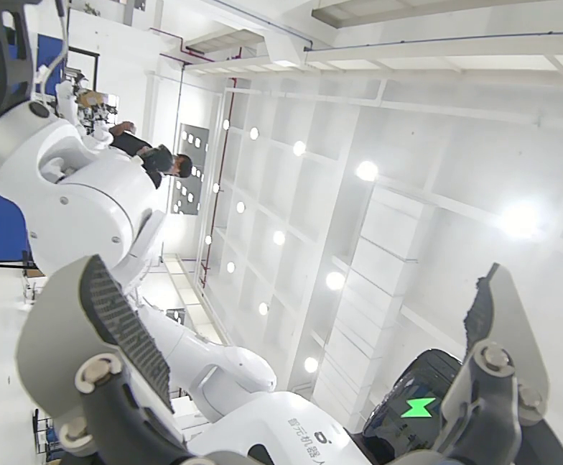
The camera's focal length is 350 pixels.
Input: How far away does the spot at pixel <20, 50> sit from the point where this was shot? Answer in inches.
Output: 10.0 inches
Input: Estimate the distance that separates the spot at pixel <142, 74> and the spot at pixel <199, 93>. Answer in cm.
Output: 136.5 centimeters
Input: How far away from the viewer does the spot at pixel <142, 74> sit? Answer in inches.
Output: 313.6 inches
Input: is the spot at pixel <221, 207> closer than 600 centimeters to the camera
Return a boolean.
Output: False
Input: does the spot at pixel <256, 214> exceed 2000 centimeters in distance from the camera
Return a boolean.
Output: False
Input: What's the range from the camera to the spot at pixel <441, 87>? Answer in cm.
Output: 497.7 centimeters
